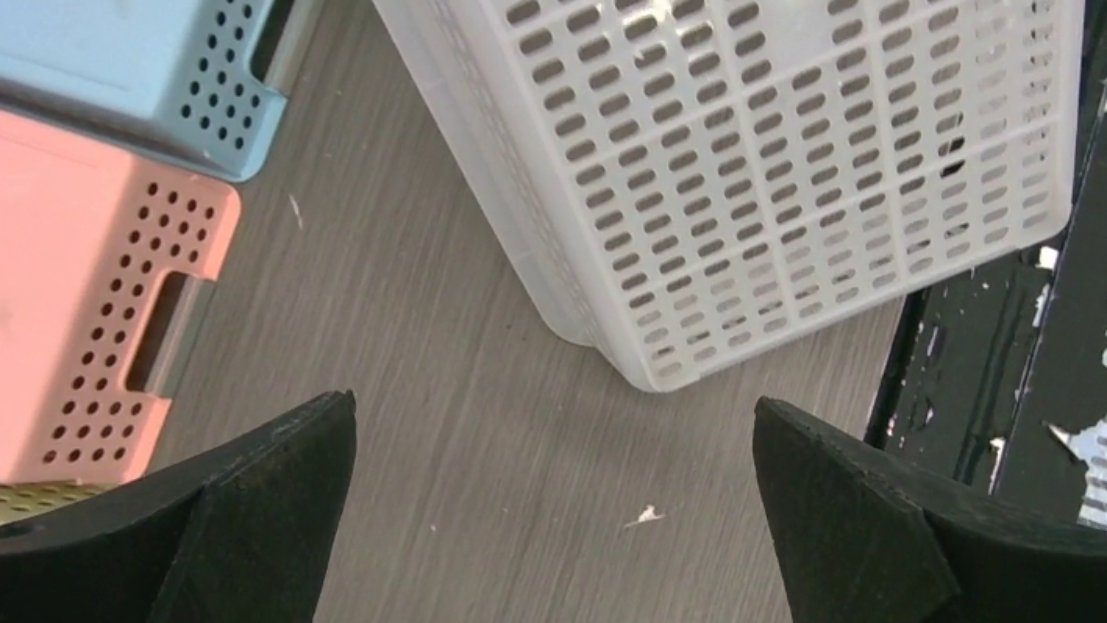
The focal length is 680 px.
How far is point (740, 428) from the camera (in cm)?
38.3
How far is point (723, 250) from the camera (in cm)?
25.6
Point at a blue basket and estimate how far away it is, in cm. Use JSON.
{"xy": [138, 44], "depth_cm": 37.2}
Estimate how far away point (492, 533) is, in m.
0.396
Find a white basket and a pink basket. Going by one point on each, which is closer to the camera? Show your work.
White basket: at (759, 128), depth ≈ 23.1 cm
Pink basket: at (69, 238), depth ≈ 36.5 cm
Depths: 23.1 < 36.5
Closer to the camera: white basket
